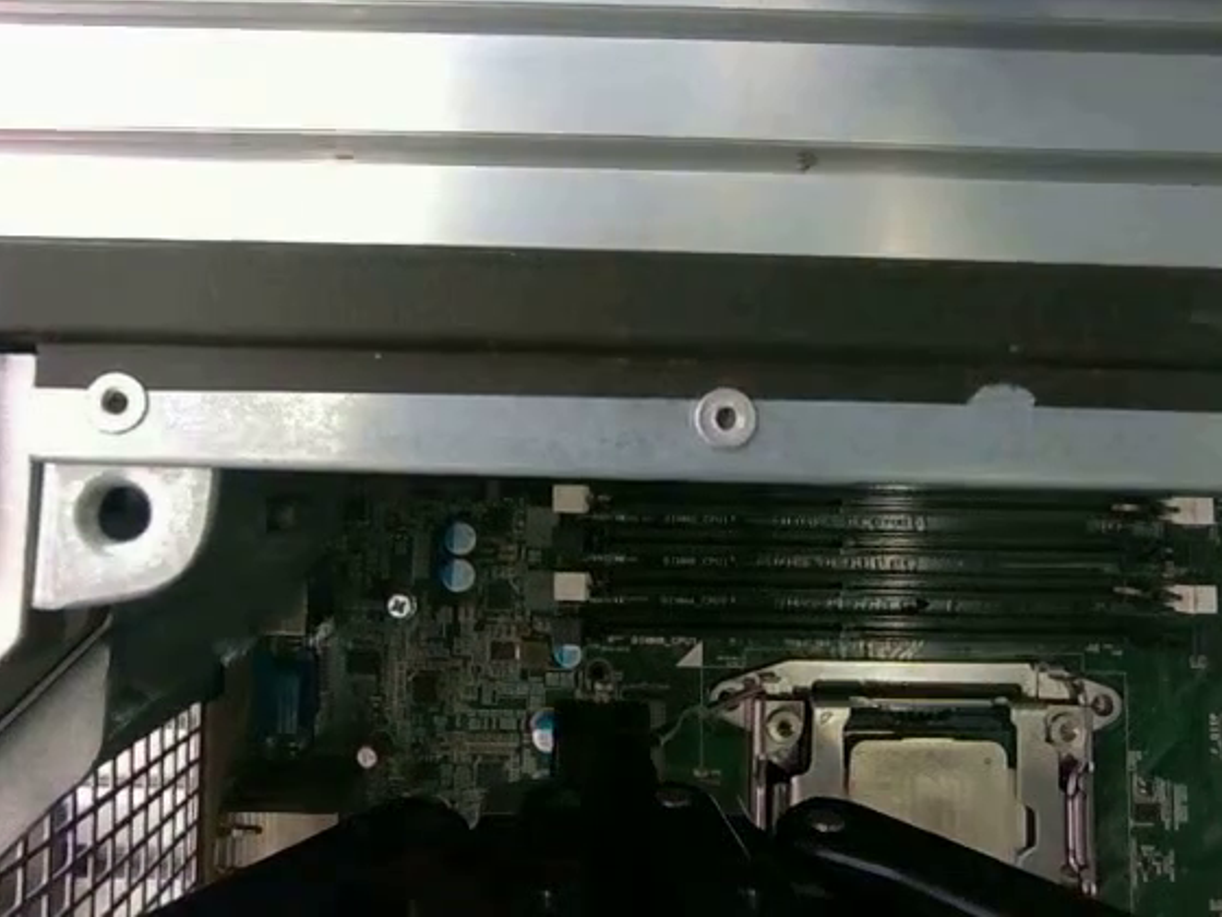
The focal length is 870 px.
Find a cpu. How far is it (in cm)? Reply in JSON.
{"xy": [935, 763], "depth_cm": 20.6}
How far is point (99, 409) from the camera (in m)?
0.072
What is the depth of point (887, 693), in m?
0.213
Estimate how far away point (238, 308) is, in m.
0.071
